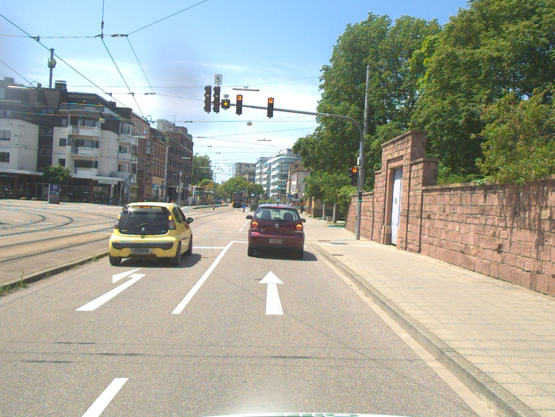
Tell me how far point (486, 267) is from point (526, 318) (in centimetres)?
517

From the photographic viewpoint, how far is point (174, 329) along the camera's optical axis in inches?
275

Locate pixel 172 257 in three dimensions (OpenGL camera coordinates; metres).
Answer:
(-2.47, -1.10, -13.22)

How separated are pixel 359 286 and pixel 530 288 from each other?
3025 millimetres

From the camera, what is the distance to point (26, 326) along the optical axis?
6942mm

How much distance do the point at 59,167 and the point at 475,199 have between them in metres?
71.8

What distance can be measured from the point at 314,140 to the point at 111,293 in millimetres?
28555

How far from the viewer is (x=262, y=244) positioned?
1566 centimetres

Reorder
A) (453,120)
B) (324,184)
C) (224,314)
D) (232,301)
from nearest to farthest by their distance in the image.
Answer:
(224,314), (232,301), (453,120), (324,184)

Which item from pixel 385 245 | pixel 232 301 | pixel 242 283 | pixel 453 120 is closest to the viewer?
pixel 232 301

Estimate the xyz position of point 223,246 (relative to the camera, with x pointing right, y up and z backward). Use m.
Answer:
(-1.77, -1.19, -18.26)

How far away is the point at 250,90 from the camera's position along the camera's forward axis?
116 feet

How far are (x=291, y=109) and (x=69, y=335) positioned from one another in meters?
19.7

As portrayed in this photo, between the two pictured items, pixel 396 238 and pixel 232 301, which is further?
pixel 396 238

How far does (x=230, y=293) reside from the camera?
9647 mm

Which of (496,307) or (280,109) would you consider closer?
(496,307)

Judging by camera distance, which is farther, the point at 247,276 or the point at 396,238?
the point at 396,238

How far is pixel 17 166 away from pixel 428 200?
70.1 metres

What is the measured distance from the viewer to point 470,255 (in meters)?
13.1

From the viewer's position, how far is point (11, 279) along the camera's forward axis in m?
9.97

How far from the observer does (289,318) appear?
294 inches

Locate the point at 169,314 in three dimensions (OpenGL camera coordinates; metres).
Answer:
(-1.47, -1.38, -7.67)

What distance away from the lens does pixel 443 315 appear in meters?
7.44
